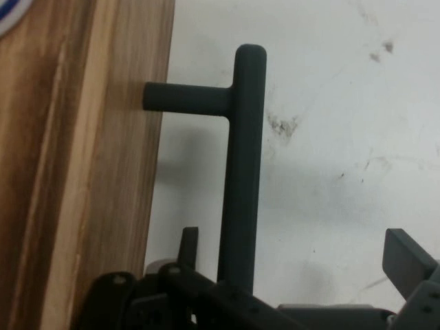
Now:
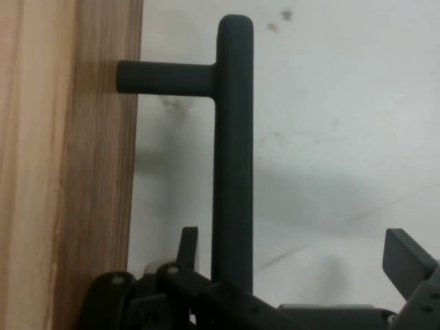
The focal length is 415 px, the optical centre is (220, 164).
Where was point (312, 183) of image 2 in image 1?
[417, 208]
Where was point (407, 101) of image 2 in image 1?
out of view
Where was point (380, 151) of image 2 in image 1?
out of view
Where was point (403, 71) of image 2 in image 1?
out of view
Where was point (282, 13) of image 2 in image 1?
[387, 44]
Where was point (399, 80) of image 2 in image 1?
out of view
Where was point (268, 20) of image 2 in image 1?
[373, 51]
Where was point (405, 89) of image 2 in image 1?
out of view
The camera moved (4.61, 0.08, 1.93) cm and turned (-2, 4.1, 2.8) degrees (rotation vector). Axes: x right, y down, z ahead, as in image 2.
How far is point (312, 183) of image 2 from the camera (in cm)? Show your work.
In image 1: (417, 208)
Lens distortion: small
With the camera's turn undone = (417, 208) rotated by (2, -4.1, -2.8) degrees = (383, 184)
Shift in x = 383 - 312 = 71 px
Pixels from centre = 383 - 220 = 163 px
Depth = (focal length * move right - pixels from centre * move ahead) / shift = (415 * 4.61 - 163 * 1.93) / 71 = (1913.15 - 314.59) / 71 = 1598.56 / 71 = 22.5 cm
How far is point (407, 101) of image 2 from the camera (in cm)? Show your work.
In image 1: out of view, so can't triangulate
Depth: about 24.6 cm
